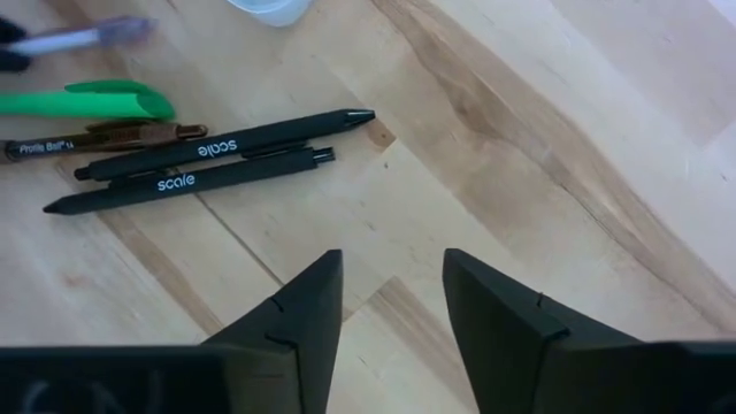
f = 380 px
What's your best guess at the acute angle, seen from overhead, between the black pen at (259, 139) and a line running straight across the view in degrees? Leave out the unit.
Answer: 11
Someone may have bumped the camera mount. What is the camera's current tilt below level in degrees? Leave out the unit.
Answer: 85
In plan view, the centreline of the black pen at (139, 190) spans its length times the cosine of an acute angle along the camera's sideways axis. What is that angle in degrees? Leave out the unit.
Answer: 10
